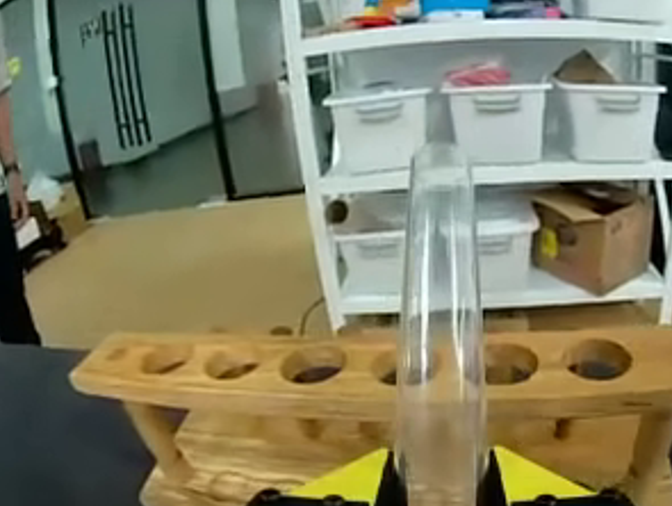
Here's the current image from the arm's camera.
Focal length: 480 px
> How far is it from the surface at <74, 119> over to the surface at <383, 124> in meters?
Going straight from the surface at <74, 119> to the surface at <383, 124> covers 3.48 meters.
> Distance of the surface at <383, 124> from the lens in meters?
The range from the camera to the surface at <383, 124> is 1.31 meters.
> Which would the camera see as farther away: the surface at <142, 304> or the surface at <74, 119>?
From the camera's viewpoint, the farther of the surface at <142, 304> and the surface at <74, 119> is the surface at <74, 119>.
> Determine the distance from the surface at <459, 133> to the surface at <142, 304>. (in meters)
The actual distance between the surface at <459, 133> and the surface at <142, 304> is close to 1.74 meters.
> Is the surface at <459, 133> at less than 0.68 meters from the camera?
no
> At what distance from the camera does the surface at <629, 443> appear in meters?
Looking through the camera, the surface at <629, 443> is about 0.17 meters away.
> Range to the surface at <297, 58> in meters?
Measured from the camera, the surface at <297, 58> is 1.29 meters away.
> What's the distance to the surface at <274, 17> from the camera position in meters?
The surface at <274, 17> appears at a camera distance of 2.98 meters.
